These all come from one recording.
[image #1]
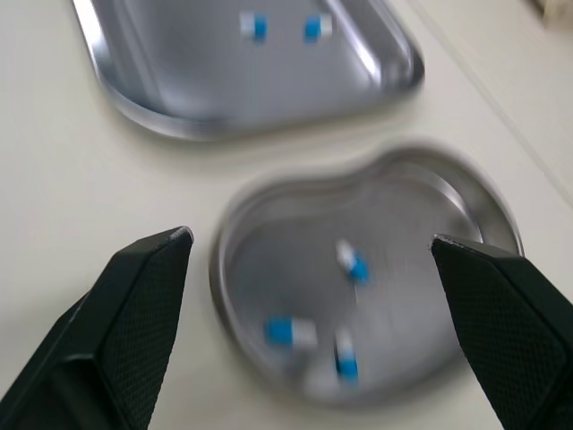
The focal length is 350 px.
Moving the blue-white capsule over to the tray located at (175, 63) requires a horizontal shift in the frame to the left.
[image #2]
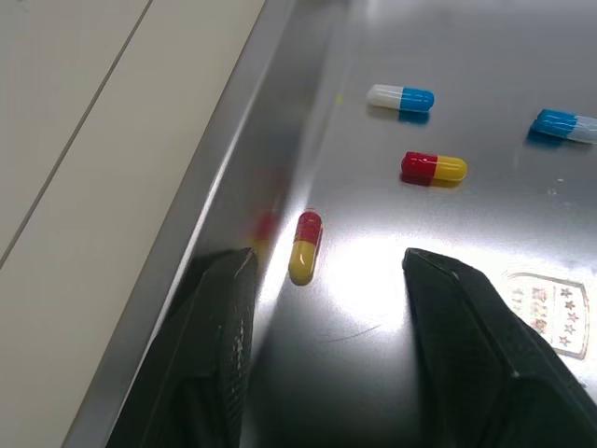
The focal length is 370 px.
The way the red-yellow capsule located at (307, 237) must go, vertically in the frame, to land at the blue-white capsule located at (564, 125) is up.
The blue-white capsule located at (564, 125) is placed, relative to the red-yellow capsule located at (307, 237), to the right in this shot.
